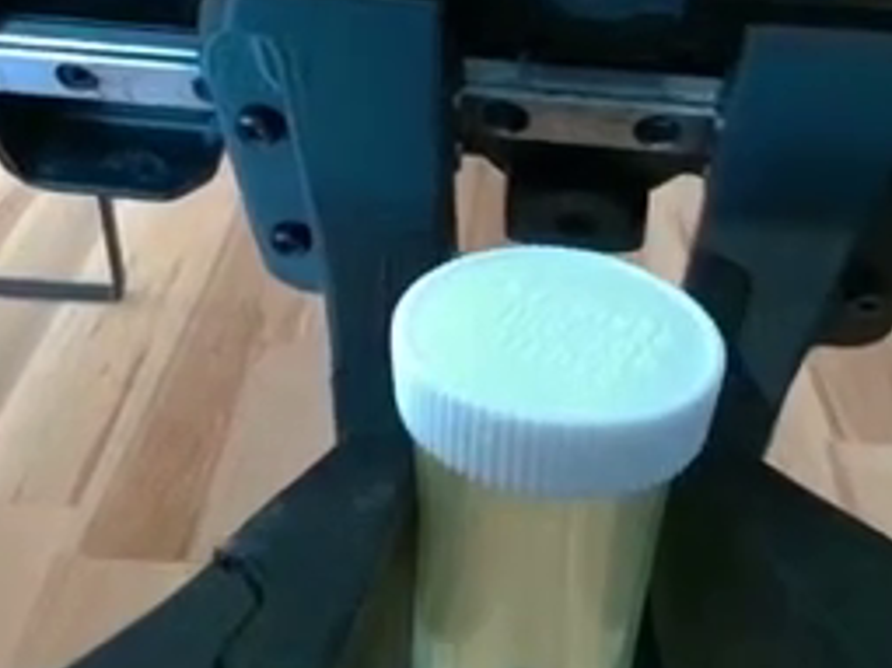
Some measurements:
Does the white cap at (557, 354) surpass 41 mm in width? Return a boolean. false
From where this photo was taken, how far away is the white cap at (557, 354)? ~94 mm
